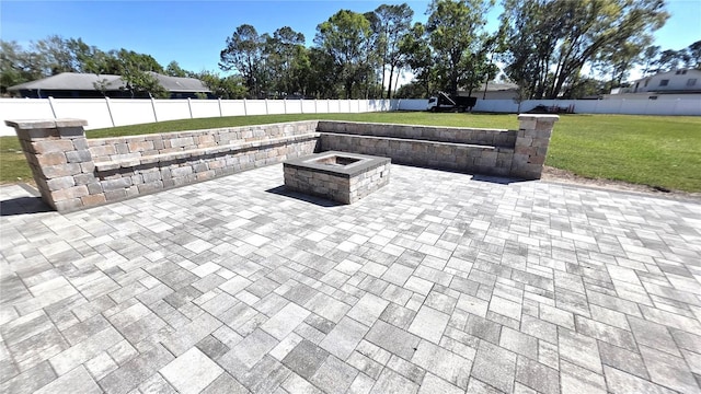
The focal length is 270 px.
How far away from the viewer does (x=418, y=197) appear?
545cm

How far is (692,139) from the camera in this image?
10922 mm

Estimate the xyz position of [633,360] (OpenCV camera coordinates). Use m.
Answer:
(2.11, 1.22, 2.02)

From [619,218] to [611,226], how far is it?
0.48m

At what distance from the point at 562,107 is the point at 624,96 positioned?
1707 cm

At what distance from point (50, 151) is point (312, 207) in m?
4.22

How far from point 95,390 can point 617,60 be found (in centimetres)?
4425

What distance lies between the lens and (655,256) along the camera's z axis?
3.37 meters

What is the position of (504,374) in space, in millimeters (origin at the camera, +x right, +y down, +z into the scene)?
(1084, 1254, 1906)

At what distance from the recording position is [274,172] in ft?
24.1

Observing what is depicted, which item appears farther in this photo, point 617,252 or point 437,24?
point 437,24

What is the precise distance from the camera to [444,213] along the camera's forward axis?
4.66 m

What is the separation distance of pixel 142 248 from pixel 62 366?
1.77 metres

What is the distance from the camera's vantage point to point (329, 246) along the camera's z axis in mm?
3596

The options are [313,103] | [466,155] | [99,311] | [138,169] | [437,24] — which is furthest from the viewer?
[437,24]

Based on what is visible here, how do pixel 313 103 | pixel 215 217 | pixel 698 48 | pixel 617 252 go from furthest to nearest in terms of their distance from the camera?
pixel 698 48 > pixel 313 103 > pixel 215 217 > pixel 617 252

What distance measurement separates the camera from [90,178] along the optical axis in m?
4.78

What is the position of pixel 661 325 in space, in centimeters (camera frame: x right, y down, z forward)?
(269, 111, 234)

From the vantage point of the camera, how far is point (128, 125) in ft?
46.4

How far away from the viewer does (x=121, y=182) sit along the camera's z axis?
517 centimetres

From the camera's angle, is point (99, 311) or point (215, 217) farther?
point (215, 217)

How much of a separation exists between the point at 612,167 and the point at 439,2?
32326mm

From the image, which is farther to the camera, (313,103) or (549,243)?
(313,103)
